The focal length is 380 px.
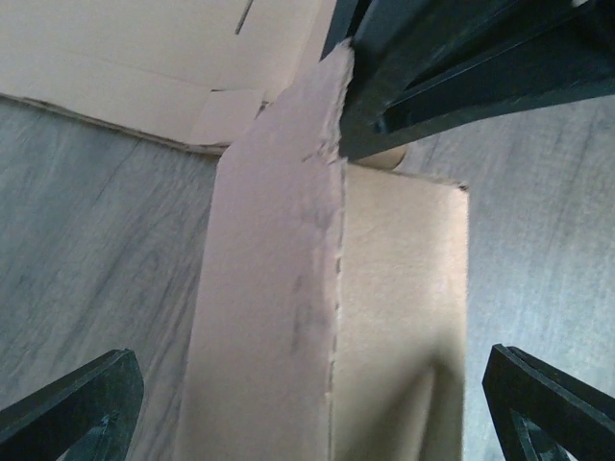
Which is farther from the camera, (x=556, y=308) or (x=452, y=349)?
(x=556, y=308)

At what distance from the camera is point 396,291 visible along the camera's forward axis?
4.03 inches

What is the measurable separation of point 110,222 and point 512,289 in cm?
32.5

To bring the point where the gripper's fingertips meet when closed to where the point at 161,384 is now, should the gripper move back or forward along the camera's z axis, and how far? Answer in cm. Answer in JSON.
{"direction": "forward", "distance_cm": 18.0}

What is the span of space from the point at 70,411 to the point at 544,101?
0.111 meters

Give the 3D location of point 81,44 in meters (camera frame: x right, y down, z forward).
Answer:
(-0.211, -0.174, 0.342)

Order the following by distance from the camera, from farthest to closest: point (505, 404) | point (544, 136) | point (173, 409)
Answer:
point (544, 136), point (173, 409), point (505, 404)

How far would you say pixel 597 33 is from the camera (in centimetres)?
7.1

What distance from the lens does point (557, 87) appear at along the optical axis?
74 millimetres

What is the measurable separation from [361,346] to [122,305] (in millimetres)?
252

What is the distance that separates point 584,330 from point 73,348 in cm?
38.6

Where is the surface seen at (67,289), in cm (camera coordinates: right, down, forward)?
(-19.2, 4.4, 29.4)

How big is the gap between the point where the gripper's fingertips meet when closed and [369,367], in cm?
1.4

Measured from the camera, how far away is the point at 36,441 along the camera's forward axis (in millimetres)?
61

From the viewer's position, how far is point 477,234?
0.979 ft

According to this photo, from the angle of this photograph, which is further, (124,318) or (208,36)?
(208,36)

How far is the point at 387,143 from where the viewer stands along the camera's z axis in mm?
94

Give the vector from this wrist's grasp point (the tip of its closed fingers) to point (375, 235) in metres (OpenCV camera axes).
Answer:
(0.017, -0.034, 0.008)

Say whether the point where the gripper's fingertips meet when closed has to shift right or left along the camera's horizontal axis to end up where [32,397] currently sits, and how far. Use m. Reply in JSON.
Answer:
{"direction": "left", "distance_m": 0.051}

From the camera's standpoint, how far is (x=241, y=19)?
1.141 ft

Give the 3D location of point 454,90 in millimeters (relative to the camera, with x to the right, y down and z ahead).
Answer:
(32, -32, 84)

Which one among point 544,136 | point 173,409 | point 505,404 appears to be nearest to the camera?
point 505,404

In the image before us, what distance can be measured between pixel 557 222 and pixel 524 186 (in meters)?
0.038

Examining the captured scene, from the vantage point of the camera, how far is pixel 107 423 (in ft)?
0.267

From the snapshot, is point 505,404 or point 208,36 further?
point 208,36

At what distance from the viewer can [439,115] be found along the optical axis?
0.277 ft

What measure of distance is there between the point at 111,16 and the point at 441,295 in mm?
399
